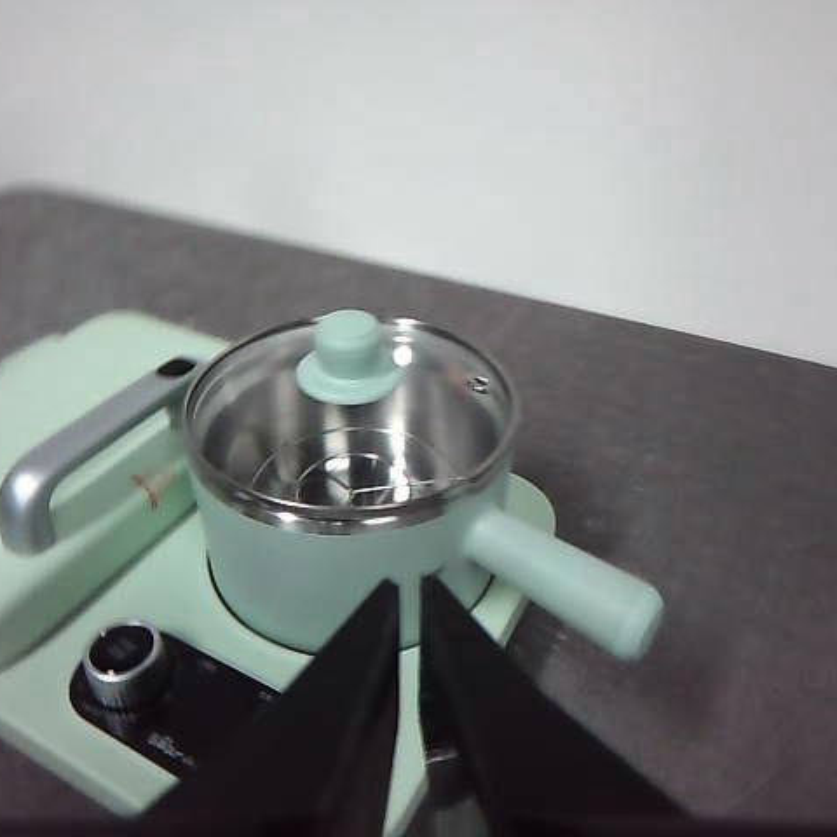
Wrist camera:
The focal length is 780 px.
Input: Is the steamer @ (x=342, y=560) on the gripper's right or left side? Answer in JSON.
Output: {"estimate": "left"}
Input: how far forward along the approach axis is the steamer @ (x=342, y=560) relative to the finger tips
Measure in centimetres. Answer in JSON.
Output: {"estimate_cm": 17.9}
